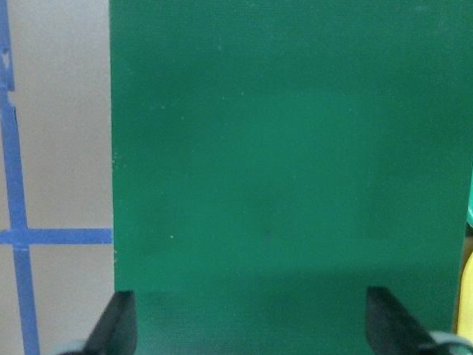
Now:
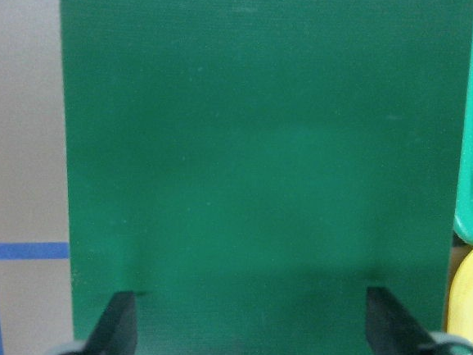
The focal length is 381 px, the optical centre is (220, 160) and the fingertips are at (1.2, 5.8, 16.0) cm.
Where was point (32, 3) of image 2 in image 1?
[69, 4]
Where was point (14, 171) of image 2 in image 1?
[50, 162]
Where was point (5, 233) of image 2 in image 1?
[41, 219]
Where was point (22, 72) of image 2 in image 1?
[60, 69]
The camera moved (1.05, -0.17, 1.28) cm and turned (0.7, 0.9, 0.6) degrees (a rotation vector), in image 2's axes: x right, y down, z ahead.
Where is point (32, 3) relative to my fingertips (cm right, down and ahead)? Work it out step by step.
In image 1: (69, 4)
Lens distortion: small
With the camera's turn undone = (69, 4) rotated by (-0.7, -0.9, -0.6) degrees = (61, 10)
Parallax in x = 61 - 32 = 29 px
Pixels from centre = 61 - 220 = -159 px
Depth = (focal length × move right - pixels from centre × move ahead) / parallax = (381 × 1.05 - (-159) × 1.28) / 29 = (400.05 - (-203.52)) / 29 = 603.57 / 29 = 20.8 cm
Right of the camera = (x - centre x) × depth / focal length = (32 - 220) × 20.8 / 381 = -10.3 cm
Down from the camera = (y - centre y) × depth / focal length = (3 - 160) × 20.8 / 381 = -8.6 cm
Offset = (right, down, depth) - fingertips = (-10.3, -8.6, 20.8) - (1.2, 5.8, 16.0) = (-11.5, -14.4, 4.8) cm
Between the fingers? no
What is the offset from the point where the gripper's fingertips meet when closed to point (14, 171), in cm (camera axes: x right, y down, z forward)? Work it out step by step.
In image 1: (50, 162)
Lens distortion: small
With the camera's turn undone = (50, 162) rotated by (-0.7, -0.9, -0.6) degrees = (43, 169)
Parallax in x = 43 - 14 = 29 px
Pixels from centre = 43 - 220 = -177 px
Depth = (focal length × move right - pixels from centre × move ahead) / parallax = (381 × 1.05 - (-177) × 1.28) / 29 = (400.05 - (-226.56)) / 29 = 626.61 / 29 = 21.6 cm
Right of the camera = (x - centre x) × depth / focal length = (14 - 220) × 21.6 / 381 = -11.7 cm
Down from the camera = (y - centre y) × depth / focal length = (171 - 160) × 21.6 / 381 = 0.6 cm
Offset = (right, down, depth) - fingertips = (-11.7, 0.6, 21.6) - (1.2, 5.8, 16.0) = (-12.9, -5.2, 5.6) cm
Between the fingers? no
